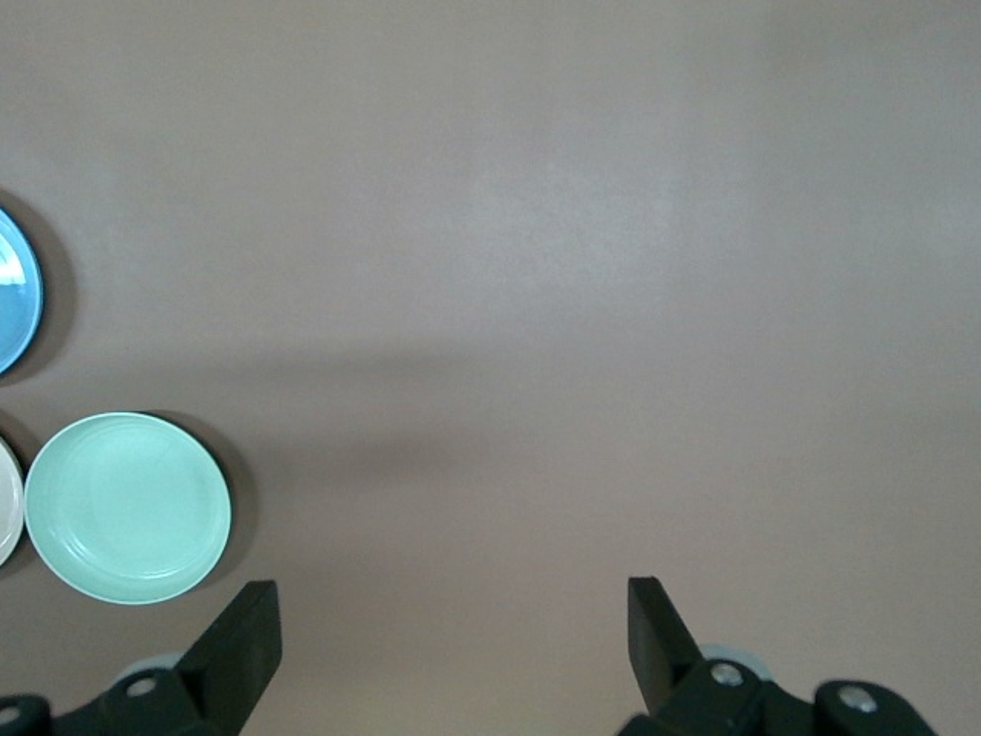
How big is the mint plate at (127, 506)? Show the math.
Physical span ≈ 19.6 cm
Edge pixels: (25, 508), (232, 508)
Span in pixels = 232 - 25 = 207 px
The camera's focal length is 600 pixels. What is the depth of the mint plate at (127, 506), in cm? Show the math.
Depth = focal length * physical span / span in pixels = 600 * 19.6 / 207 = 56.8 cm
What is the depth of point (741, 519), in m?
0.62
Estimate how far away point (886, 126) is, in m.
0.57
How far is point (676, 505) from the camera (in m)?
0.62
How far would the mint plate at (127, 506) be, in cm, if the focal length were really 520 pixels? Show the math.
Depth = focal length * physical span / span in pixels = 520 * 19.6 / 207 = 49.2 cm
